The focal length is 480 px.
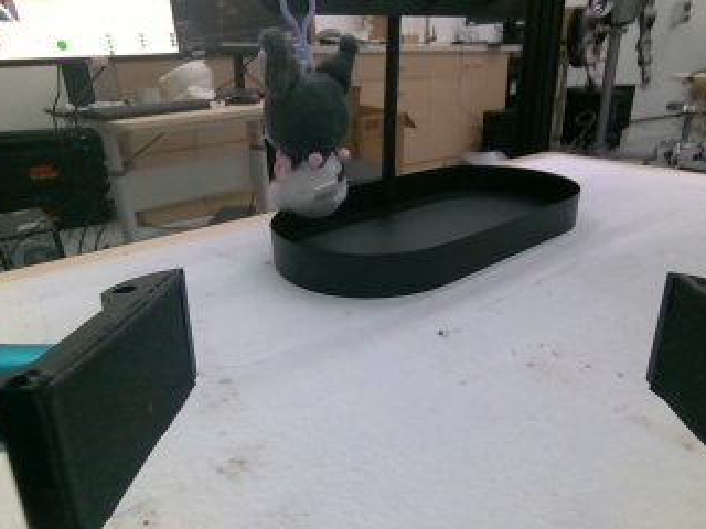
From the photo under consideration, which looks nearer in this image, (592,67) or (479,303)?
(479,303)

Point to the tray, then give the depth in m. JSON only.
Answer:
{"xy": [424, 270], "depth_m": 0.299}

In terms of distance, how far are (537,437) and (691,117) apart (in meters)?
3.931

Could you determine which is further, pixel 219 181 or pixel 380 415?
pixel 219 181

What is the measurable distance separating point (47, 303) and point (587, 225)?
41.8 cm

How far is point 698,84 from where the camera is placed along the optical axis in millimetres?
1689

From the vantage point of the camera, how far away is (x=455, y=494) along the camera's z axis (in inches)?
6.47

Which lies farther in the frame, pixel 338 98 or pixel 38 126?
pixel 38 126

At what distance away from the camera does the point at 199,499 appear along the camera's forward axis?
169 mm

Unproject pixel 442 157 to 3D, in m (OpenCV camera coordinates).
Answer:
(0.608, -0.727, 3.232)

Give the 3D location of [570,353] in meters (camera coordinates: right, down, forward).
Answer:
(0.110, 0.045, 0.236)

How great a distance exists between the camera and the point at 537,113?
1442mm

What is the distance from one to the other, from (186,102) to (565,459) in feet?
5.258

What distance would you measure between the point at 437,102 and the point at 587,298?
3004mm

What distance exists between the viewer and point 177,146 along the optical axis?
2314 millimetres

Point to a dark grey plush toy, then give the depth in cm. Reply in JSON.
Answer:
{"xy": [307, 109], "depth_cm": 32.0}

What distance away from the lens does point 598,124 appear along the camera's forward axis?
11.009 ft

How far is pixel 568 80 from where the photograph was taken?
11.323ft

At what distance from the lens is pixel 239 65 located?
1919mm
